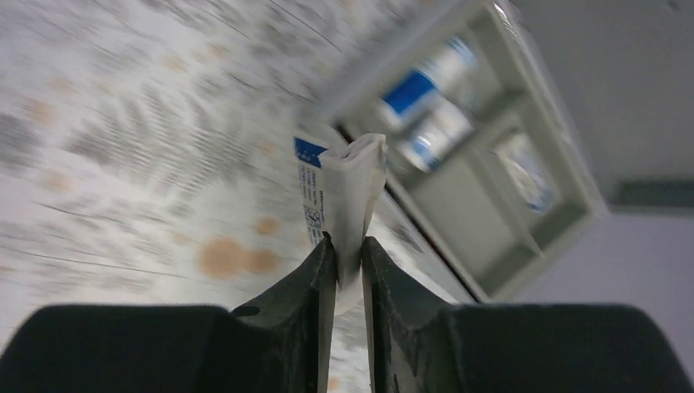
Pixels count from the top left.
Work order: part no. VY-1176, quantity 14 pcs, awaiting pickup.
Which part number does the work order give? The work order gives part number VY-1176.
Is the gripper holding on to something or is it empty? Holding something
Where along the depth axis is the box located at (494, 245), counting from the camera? The depth is 367mm.
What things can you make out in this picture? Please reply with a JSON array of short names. ["black gripper fingers", "white packet with blue markings", "grey divided tray", "white and blue items in the tray", "patterned cloth or surface"]
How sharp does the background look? Quite blurry
